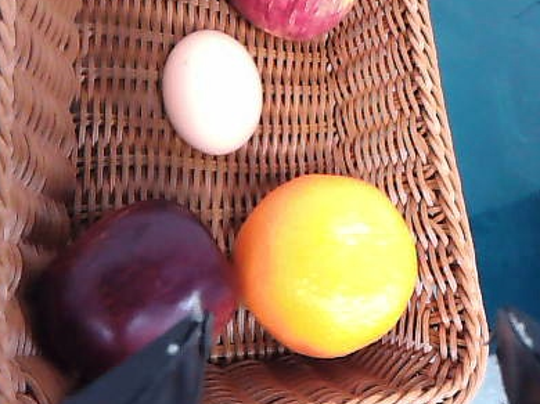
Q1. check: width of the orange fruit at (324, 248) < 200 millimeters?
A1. yes

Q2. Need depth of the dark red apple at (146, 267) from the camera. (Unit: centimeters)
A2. 21.3 centimeters

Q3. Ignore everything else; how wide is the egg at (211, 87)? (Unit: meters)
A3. 0.043 meters

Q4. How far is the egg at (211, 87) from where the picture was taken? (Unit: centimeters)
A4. 27.1 centimeters

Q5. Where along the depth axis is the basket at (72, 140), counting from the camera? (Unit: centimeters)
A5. 27.2 centimeters

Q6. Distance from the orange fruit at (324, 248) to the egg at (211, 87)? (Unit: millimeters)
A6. 87 millimeters

